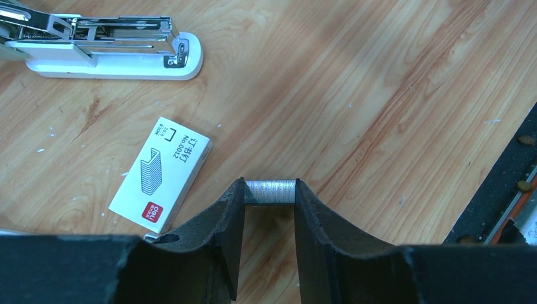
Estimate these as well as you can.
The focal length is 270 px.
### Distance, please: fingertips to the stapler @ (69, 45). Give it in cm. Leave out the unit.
13.1

